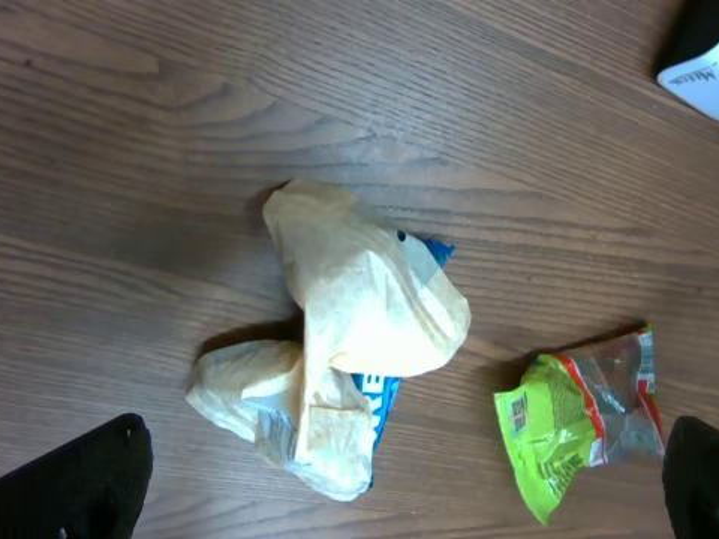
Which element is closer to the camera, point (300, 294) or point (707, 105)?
point (300, 294)

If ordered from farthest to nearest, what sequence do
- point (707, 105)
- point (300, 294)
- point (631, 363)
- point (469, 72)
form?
1. point (631, 363)
2. point (707, 105)
3. point (469, 72)
4. point (300, 294)

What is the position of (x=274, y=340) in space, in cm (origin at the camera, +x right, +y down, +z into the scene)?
(-5.4, 4.6, 31.9)

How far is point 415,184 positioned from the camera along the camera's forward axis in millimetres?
333

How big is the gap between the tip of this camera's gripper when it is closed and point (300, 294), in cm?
17.9

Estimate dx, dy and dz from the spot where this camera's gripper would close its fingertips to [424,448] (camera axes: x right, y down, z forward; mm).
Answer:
(46, 111, 296)

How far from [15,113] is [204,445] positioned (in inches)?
9.33

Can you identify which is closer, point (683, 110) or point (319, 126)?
point (319, 126)

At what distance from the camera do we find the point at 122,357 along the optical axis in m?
0.328

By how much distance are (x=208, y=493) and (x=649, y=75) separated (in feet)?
1.472

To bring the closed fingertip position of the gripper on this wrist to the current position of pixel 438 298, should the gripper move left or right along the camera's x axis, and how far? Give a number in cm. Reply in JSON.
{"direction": "right", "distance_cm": 4.3}

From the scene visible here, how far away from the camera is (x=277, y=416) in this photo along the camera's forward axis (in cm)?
29.5

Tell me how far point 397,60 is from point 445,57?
0.107 feet

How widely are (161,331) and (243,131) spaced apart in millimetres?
140

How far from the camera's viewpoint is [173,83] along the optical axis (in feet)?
0.957

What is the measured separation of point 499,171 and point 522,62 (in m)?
0.075

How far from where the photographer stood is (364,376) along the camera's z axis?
12.44 inches

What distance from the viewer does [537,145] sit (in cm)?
34.2

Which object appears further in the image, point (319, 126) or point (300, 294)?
point (319, 126)

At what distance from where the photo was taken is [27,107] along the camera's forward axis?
0.282 meters

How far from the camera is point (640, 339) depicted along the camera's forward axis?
0.401 meters

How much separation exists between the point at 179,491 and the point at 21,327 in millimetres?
154

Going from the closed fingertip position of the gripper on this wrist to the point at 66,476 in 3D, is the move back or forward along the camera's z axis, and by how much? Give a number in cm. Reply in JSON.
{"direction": "back", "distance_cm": 1.9}

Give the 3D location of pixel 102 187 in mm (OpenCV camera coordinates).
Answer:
(-151, -48, 300)

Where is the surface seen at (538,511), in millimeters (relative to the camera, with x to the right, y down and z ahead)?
(148, 201, 390)

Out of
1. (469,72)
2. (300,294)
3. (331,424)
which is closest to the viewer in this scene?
(300,294)

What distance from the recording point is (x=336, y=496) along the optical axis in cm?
33.2
